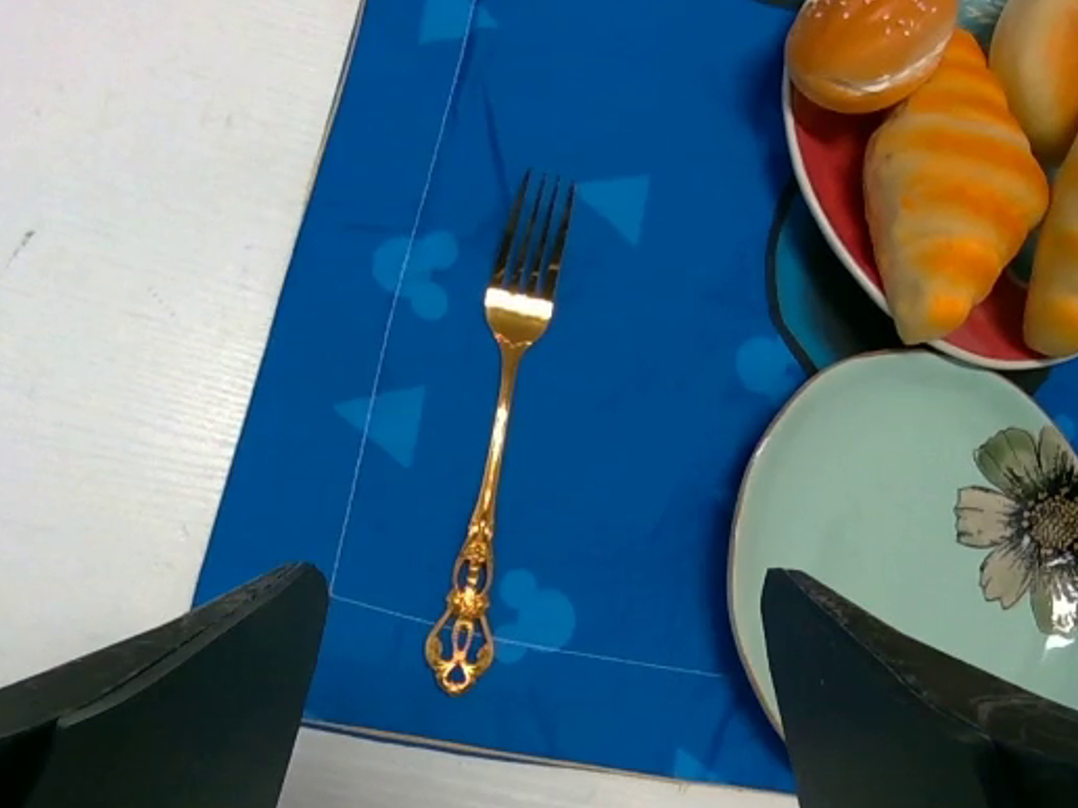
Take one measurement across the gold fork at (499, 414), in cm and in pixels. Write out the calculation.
Actual span ~ 21.0 cm
Endpoints: (451, 694), (541, 178)
Span in pixels = sqrt((541 - 451)**2 + (694 - 178)**2) = 524 px
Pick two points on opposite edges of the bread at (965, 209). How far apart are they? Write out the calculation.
Actual span ~ 7.7 cm
Endpoints: (874, 136), (1017, 252)
Span in pixels = sqrt((1017 - 874)**2 + (252 - 136)**2) = 184 px
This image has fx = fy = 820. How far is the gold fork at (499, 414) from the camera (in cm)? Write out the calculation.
Depth = focal length * actual span / span in pixels = 820 * 21.0 / 524 = 32.9 cm
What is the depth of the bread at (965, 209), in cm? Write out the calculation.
Depth = focal length * actual span / span in pixels = 820 * 7.7 / 184 = 34.3 cm
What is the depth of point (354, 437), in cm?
30.8
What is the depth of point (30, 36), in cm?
29.4
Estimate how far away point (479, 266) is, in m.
0.327
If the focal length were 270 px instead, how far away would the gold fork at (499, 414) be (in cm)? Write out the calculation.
Depth = focal length * actual span / span in pixels = 270 * 21.0 / 524 = 10.8 cm
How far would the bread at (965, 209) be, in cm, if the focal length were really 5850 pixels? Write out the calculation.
Depth = focal length * actual span / span in pixels = 5850 * 7.7 / 184 = 244.8 cm
